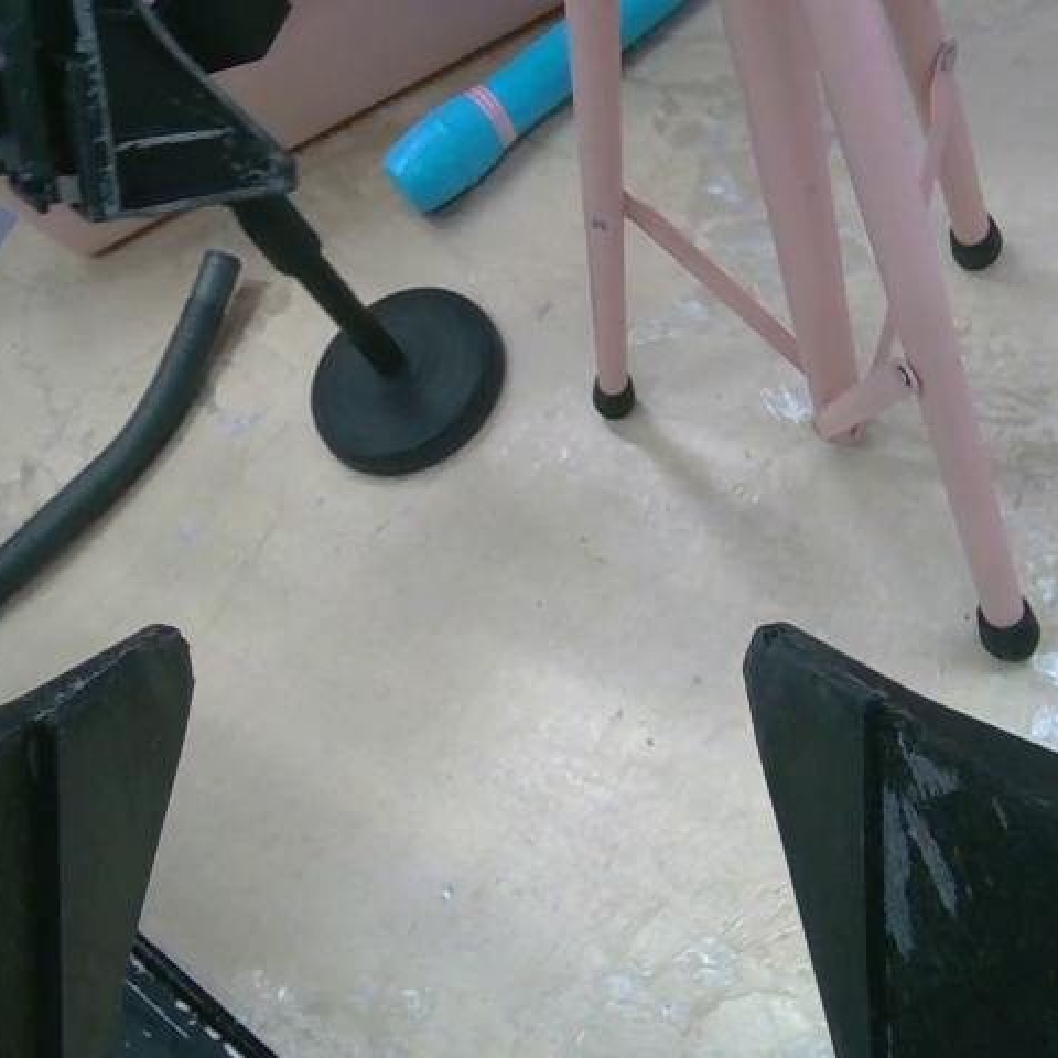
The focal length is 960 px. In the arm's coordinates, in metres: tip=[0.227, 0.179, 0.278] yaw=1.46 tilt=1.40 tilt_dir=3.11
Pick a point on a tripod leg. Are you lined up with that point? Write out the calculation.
Tripod leg: at (860, 71)
Going straight down, the gripper lands at: (754, 878)
Error right in the image: about 0.077 m
Error up in the image: about 0.118 m
Image right, in the arm's axes = (cos(yaw), sin(yaw)) = (cos(1.46), sin(1.46)) = (0.111, 0.994)
Image up, in the arm's axes = (-sin(yaw), cos(yaw)) = (-0.994, 0.111)
Move = error right * image right + error up * image up = 0.077 * (0.111, 0.994) + 0.118 * (-0.994, 0.111) = (-0.109, 0.090) m
Target = tip + move = (0.227, 0.179) + (-0.109, 0.090) = (0.118, 0.269) m
Distance to move = sqrt((-0.109)^2 + 0.090^2) = 0.141 m
Lined up (within 0.02 m)? 0.141 >= 0.02, so no
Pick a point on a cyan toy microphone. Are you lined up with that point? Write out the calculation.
Cyan toy microphone: at (457, 142)
Going straight down, the gripper lands at: (754, 878)
Error right in the image: about -0.099 m
Error up in the image: about 0.380 m
Image right, in the arm's axes = (cos(yaw), sin(yaw)) = (cos(1.46), sin(1.46)) = (0.111, 0.994)
Image up, in the arm's axes = (-sin(yaw), cos(yaw)) = (-0.994, 0.111)
Move = error right * image right + error up * image up = -0.099 * (0.111, 0.994) + 0.380 * (-0.994, 0.111) = (-0.389, -0.056) m
Target = tip + move = (0.227, 0.179) + (-0.389, -0.056) = (-0.162, 0.123) m
Distance to move = sqrt((-0.389)^2 + (-0.056)^2) = 0.393 m
Lined up (within 0.02 m)? 0.393 >= 0.02, so no
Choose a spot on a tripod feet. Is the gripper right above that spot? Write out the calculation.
Tripod feet: at (977, 254)
Going straight down, the gripper lands at: (754, 878)
Error right in the image: about 0.132 m
Error up in the image: about 0.246 m
Image right, in the arm's axes = (cos(yaw), sin(yaw)) = (cos(1.46), sin(1.46)) = (0.111, 0.994)
Image up, in the arm's axes = (-sin(yaw), cos(yaw)) = (-0.994, 0.111)
Move = error right * image right + error up * image up = 0.132 * (0.111, 0.994) + 0.246 * (-0.994, 0.111) = (-0.230, 0.159) m
Target = tip + move = (0.227, 0.179) + (-0.230, 0.159) = (-0.003, 0.338) m
Distance to move = sqrt((-0.230)^2 + 0.159^2) = 0.280 m
Lined up (within 0.02 m)? 0.280 >= 0.02, so no
